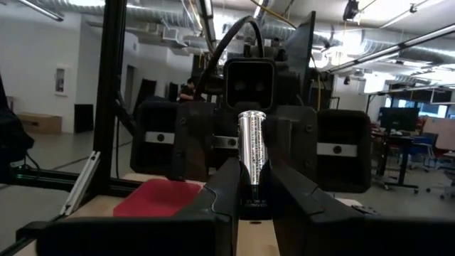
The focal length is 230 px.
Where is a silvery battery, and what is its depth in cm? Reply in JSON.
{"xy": [252, 146], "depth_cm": 10.6}
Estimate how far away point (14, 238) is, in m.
0.375
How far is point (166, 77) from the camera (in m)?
5.300
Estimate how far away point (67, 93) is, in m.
4.891
